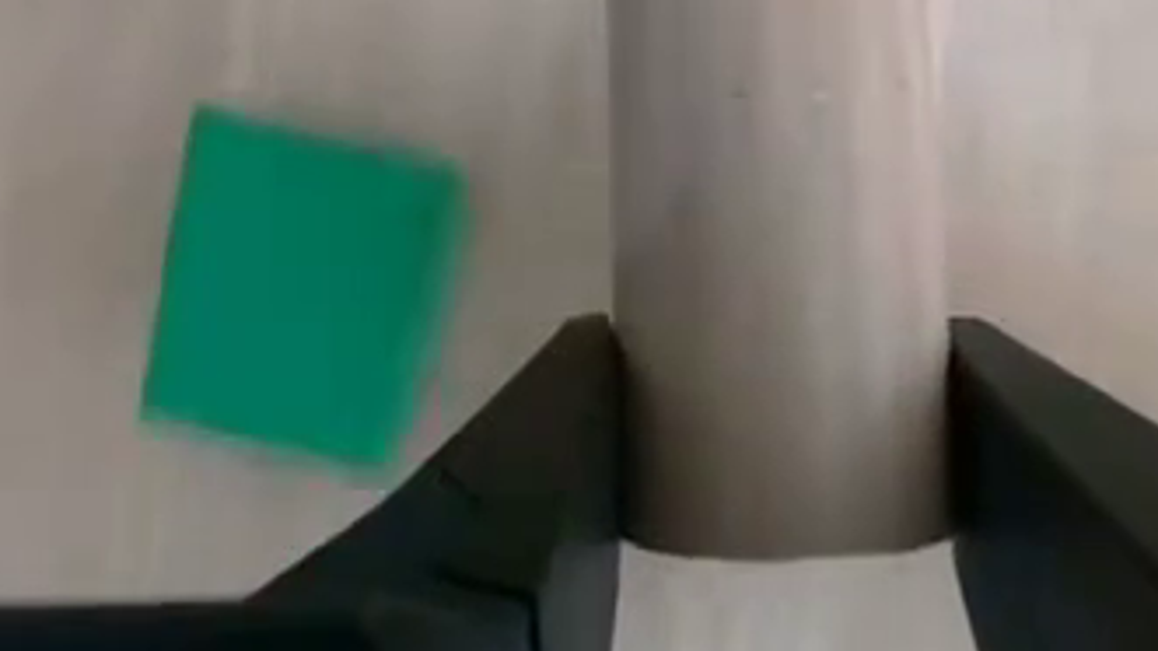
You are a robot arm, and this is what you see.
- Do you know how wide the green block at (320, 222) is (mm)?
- 31 mm
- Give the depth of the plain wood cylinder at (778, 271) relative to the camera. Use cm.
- 9.0 cm
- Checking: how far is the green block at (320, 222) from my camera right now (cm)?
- 12.7 cm
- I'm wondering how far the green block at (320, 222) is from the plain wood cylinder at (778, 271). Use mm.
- 60 mm
